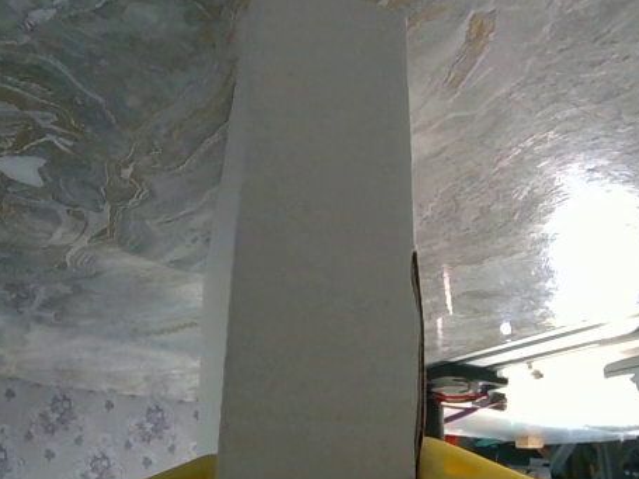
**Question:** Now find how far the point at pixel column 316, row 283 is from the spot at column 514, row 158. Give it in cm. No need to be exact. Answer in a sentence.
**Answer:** That's roughly 11 centimetres.

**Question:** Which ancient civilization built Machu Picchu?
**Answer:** Machu Picchu was built by the Inca.

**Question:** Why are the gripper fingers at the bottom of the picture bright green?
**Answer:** They aren't green; they're yellow.

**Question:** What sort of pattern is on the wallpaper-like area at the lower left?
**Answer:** It has a floral pattern with small leaf-like motifs.

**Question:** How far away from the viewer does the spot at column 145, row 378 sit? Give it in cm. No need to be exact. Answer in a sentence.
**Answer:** The depth is 56 centimetres.

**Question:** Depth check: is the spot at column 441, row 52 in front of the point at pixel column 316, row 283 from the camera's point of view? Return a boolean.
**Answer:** False

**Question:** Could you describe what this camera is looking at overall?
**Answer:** A long, pale, plain object fills the middle of the view, with yellow gripper fingers at the bottom on either side of it. Behind it is a shiny grey surface with a stone-like look, and a bright glare shows on the right. Some wires and clutter are visible at the lower right.

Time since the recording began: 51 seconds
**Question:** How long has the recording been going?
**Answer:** The recording has been going for 51 seconds.

